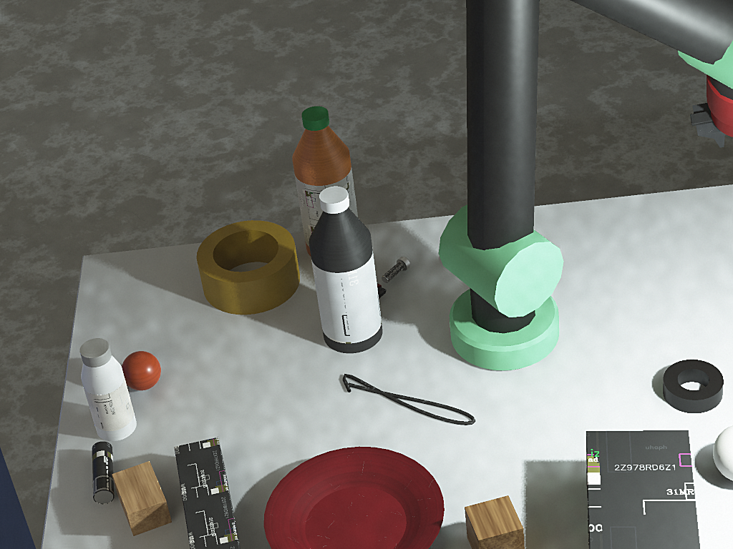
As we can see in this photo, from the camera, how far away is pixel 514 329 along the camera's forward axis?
1.676 metres

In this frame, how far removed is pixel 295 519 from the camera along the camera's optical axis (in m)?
1.539

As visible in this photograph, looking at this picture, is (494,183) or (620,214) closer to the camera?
(494,183)

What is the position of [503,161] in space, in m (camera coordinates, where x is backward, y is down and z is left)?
(-1.542, -0.110, -0.134)

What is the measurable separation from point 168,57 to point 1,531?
1.855 metres

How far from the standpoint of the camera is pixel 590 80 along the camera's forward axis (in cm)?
347.9

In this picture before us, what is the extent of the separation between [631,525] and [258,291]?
0.549m

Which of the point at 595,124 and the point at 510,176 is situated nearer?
the point at 510,176

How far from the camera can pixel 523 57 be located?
147.8 centimetres

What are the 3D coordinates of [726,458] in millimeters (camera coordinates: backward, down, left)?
(-1501, 175, -343)

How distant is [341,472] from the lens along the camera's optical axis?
62.09 inches

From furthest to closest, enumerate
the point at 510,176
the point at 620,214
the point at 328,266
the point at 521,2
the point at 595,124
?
the point at 595,124 → the point at 620,214 → the point at 328,266 → the point at 510,176 → the point at 521,2

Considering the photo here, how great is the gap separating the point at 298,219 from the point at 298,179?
55.06 inches

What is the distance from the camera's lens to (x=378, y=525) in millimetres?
1528

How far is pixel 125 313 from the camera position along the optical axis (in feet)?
5.972

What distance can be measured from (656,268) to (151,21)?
7.662 ft

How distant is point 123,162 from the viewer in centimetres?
341.3
